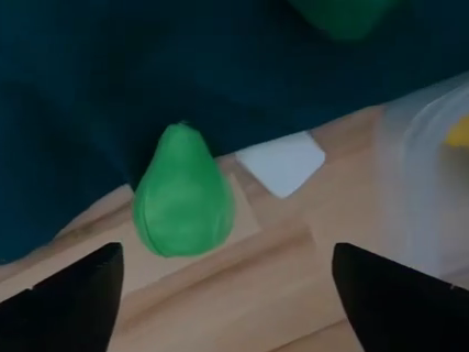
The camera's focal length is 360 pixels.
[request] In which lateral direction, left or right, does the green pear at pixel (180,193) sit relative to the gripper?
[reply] Left
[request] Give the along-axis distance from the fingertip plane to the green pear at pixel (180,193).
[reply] 5.1 cm
